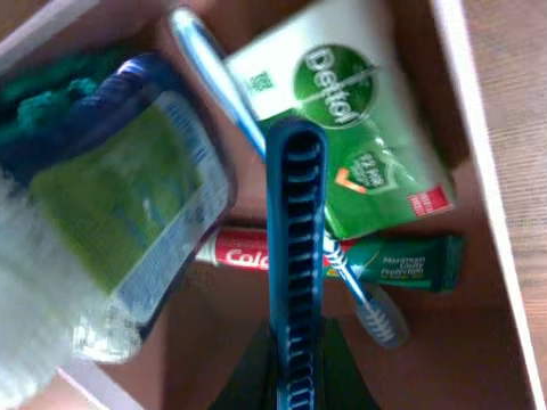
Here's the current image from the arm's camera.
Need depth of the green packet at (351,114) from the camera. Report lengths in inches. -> About 4.9 in.
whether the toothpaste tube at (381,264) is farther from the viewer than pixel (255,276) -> Nope.
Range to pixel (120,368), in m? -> About 0.200 m.
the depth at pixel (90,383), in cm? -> About 18.7 cm.
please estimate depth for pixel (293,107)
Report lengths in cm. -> About 12.7 cm.
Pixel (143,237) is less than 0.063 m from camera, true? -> Nope.
